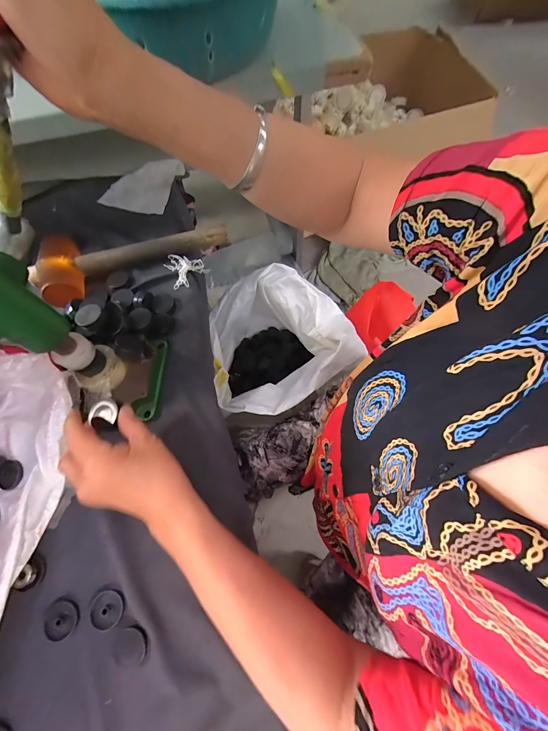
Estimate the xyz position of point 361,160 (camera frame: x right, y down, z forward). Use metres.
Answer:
(0.082, -0.191, 0.273)

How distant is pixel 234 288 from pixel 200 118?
41.0 centimetres

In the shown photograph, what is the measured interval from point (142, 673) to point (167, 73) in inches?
19.52

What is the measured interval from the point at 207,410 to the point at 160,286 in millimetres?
221

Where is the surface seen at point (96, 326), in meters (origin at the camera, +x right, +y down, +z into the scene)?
(-0.229, -0.050, 0.378)

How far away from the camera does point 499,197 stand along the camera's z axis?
198 mm

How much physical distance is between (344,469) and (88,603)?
309 millimetres

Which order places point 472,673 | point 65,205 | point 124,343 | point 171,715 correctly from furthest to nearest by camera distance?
point 65,205, point 124,343, point 171,715, point 472,673

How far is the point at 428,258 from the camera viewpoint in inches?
9.81

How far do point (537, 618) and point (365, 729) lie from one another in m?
0.150

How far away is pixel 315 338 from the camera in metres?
0.611

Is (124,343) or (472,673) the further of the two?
(124,343)

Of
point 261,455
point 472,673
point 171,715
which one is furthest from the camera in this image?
point 261,455

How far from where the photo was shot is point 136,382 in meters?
0.372

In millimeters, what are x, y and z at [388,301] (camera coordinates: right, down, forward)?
(292, -163, 746)

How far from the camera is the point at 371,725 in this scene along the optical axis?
198mm

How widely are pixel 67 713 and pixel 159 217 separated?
646mm

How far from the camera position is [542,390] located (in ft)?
0.498

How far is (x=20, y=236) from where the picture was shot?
0.893 ft

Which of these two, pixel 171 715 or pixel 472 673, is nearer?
pixel 472 673

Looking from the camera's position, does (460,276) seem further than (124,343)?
No

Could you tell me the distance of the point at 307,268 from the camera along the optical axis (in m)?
1.088

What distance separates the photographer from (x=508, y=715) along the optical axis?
0.158 meters
